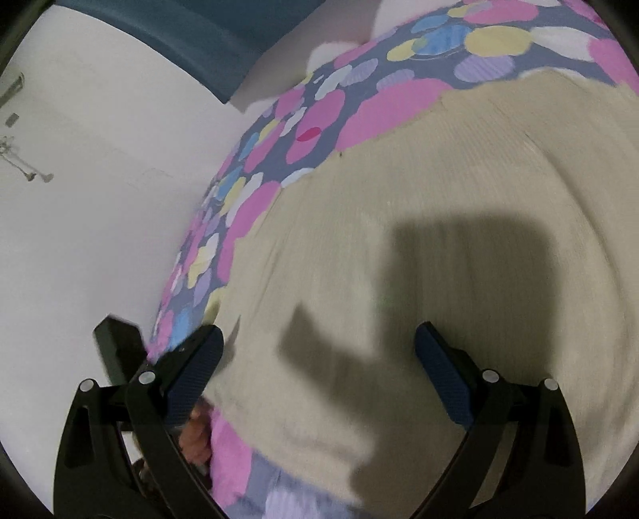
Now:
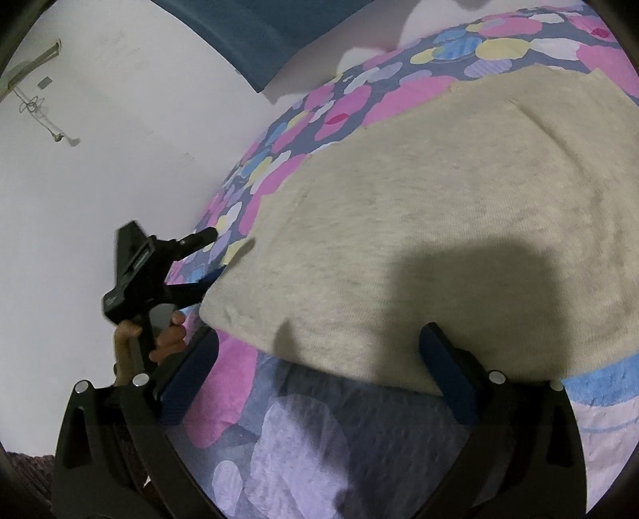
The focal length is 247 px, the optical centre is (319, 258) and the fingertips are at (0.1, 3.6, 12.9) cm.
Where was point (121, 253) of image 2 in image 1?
[105, 348]
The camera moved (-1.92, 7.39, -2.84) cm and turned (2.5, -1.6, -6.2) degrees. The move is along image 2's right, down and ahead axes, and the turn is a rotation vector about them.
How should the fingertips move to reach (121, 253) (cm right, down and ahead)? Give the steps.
Same point in image 1: (105, 348)
Lens distortion: too large to triangulate
Depth ≈ 22.0 cm
Right of the camera ≈ -23.1 cm
Down from the camera ≈ -0.6 cm
From the fingertips = (right, down, depth) - fingertips = (-23.1, -0.6, 22.0) - (0.1, 3.6, 12.9) = (-23.2, -4.2, 9.1) cm
Is that point where the fingertips would close? no
